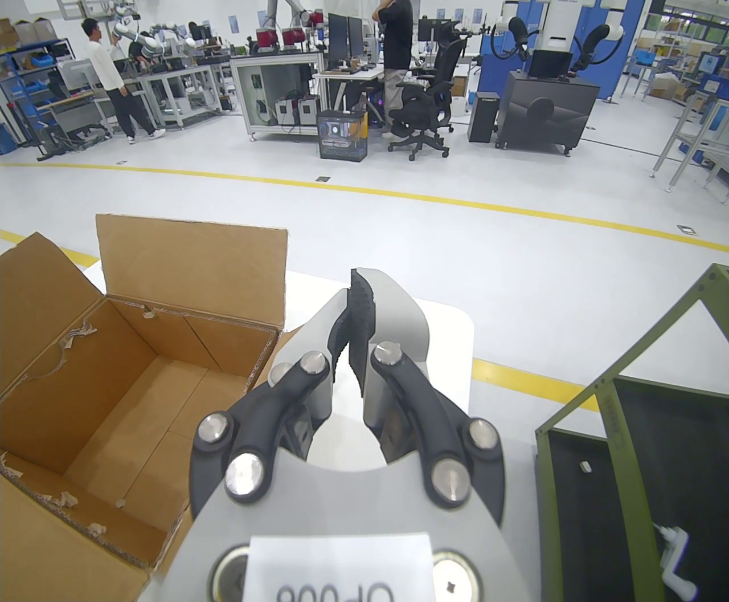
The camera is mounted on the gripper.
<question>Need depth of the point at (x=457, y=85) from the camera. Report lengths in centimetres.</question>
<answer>That's 406.0 centimetres.</answer>
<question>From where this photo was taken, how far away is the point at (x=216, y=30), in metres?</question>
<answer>About 5.069 metres from the camera.</answer>
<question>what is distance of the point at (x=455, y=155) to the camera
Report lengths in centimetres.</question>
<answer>280.0 centimetres from the camera.</answer>
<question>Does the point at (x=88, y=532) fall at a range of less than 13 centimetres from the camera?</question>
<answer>nope</answer>
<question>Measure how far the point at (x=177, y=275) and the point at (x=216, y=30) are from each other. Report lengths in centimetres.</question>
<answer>744.6 centimetres or so.</answer>
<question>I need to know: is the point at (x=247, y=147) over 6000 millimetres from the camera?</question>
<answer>nope</answer>
